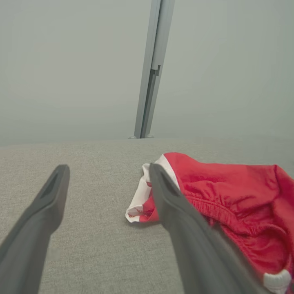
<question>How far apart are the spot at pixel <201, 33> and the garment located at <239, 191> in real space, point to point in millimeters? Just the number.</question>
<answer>654</answer>
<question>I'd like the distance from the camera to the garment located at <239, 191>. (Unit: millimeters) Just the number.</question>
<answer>270</answer>
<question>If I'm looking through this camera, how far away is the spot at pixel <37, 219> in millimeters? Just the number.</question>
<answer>65</answer>
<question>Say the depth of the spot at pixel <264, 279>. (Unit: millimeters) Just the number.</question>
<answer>203</answer>
